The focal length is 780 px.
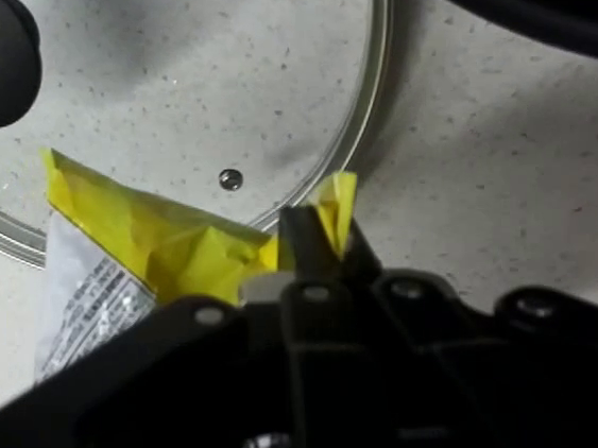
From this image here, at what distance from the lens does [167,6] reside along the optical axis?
29.9 cm

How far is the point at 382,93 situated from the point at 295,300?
189mm

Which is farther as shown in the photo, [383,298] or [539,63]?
[539,63]

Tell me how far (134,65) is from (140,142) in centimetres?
3.7

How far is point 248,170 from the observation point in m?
0.333

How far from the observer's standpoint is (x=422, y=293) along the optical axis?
5.17 inches

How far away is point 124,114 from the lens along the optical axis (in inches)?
13.05

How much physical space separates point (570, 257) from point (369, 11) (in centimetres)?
12.4

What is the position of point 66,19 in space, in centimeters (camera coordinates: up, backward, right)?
(8.6, -31.2, -9.7)

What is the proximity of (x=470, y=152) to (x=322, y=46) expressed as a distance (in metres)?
0.069

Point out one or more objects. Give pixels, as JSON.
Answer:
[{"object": "bag", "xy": [181, 237]}]

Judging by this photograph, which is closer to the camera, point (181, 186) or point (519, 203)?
point (519, 203)

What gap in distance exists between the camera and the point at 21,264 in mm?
401

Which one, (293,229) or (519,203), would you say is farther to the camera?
(519,203)

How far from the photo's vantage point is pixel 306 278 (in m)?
0.132

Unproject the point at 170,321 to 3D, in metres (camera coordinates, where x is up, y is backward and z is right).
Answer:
(-0.015, -0.117, -0.020)

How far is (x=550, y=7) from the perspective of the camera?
0.708 ft

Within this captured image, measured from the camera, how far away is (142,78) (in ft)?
1.048
